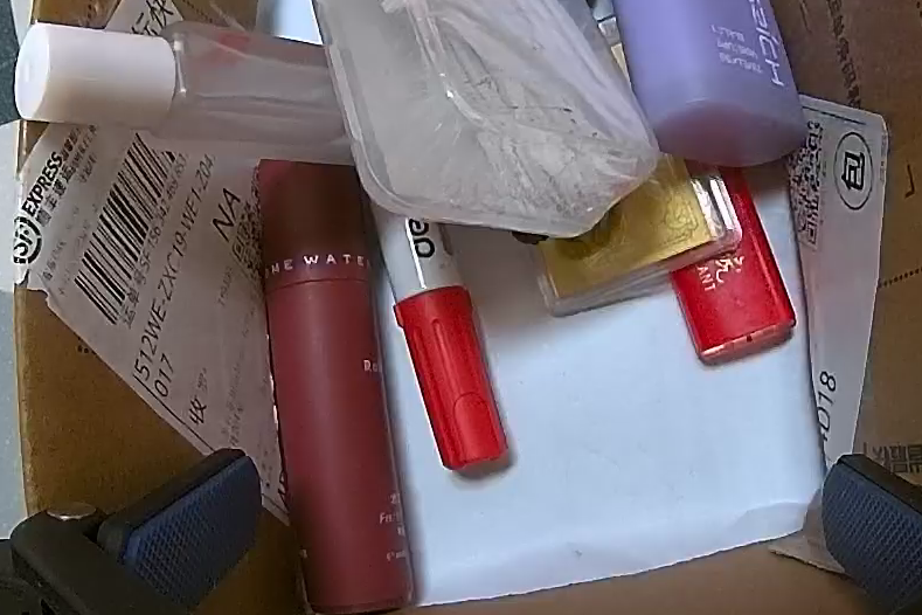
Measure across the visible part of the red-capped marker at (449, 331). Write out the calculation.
Actual span ≈ 1.6 cm
Endpoints: (407, 342), (476, 325)
Span in pixels = sqrt((476 - 407)^2 + (342 - 325)^2) = 71 px
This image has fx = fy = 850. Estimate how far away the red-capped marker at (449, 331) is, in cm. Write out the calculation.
Distance = focal length * actual span / span in pixels = 850 * 1.6 / 71 = 19.2 cm
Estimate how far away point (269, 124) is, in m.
0.147
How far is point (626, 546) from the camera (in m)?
0.186
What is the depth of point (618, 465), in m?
0.190
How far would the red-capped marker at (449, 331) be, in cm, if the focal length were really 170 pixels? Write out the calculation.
Distance = focal length * actual span / span in pixels = 170 * 1.6 / 71 = 3.8 cm
